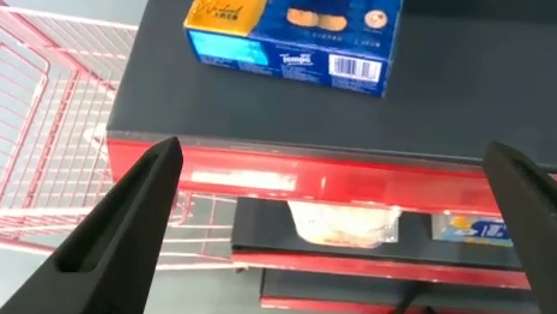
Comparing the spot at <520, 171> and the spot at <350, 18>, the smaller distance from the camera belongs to the spot at <520, 171>.
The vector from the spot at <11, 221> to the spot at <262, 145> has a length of 20.4 inches.
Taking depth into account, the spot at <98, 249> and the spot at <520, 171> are 4.4 inches apart.
